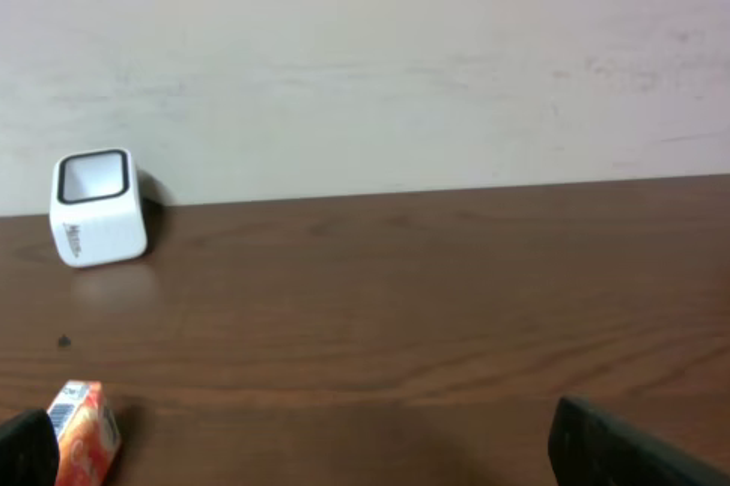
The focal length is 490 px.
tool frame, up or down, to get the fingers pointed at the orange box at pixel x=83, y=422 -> Down
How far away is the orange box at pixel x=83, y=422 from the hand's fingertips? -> Roughly 19.8cm
